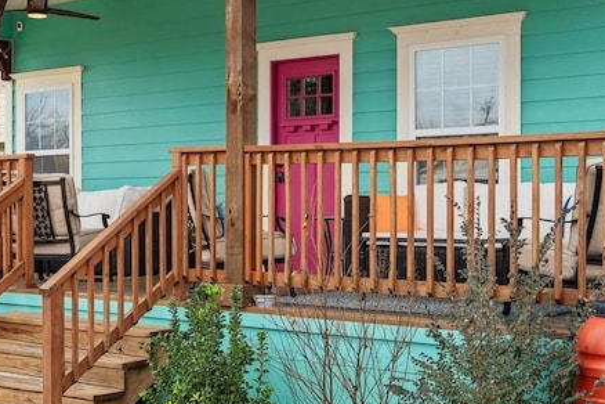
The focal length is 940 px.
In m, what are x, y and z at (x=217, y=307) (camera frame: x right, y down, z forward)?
(-0.51, 0.64, 5.68)

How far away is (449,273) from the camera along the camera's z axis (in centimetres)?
527

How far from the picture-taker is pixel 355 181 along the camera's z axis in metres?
5.67

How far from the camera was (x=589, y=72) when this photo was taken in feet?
23.9

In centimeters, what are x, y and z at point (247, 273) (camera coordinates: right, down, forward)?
(-36, 47, 618)

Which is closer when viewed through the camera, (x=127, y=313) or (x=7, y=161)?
(x=127, y=313)

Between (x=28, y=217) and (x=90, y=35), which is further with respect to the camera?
(x=90, y=35)

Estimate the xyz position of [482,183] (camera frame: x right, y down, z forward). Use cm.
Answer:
(148, -15, 784)

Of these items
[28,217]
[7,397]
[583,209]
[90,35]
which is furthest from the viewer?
[90,35]

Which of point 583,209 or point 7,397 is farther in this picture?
point 7,397

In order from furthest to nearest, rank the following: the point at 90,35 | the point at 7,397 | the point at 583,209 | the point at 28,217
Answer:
the point at 90,35 → the point at 28,217 → the point at 7,397 → the point at 583,209

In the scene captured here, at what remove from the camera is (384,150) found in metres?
5.68

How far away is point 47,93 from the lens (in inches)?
423

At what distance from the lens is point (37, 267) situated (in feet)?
26.6

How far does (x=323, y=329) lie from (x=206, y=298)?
2.69ft

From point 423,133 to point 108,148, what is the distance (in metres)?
3.79

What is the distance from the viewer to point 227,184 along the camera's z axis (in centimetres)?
626

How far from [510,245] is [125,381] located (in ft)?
8.63

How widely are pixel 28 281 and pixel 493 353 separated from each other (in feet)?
13.7

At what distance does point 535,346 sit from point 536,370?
5.0 inches

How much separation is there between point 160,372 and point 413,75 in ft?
11.9

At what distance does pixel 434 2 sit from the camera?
7.91 meters

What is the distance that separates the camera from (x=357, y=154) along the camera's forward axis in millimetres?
5793
